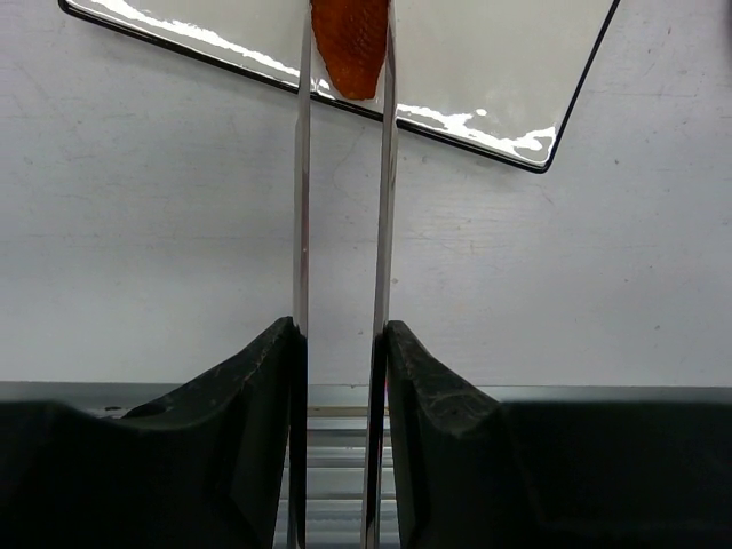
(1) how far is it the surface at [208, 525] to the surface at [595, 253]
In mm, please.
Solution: roughly 234 millimetres
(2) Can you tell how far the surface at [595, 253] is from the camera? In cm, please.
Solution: roughly 24.0 centimetres
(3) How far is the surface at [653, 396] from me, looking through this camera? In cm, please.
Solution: roughly 27.6 centimetres
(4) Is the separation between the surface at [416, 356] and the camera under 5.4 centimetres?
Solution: no
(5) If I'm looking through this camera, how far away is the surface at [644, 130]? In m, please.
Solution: roughly 0.216 metres
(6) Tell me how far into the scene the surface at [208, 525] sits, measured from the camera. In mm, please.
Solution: roughly 70 millimetres
